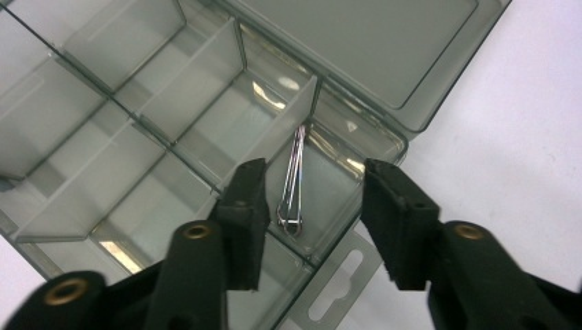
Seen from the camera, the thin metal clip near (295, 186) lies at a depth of 160mm.
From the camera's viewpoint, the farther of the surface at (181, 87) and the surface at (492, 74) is the surface at (492, 74).
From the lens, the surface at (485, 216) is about 158mm away.
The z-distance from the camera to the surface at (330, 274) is 138mm.
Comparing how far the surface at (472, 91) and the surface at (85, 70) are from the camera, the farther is the surface at (472, 91).
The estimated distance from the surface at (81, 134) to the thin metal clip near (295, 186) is 122mm.
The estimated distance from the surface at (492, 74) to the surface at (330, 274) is 152mm.
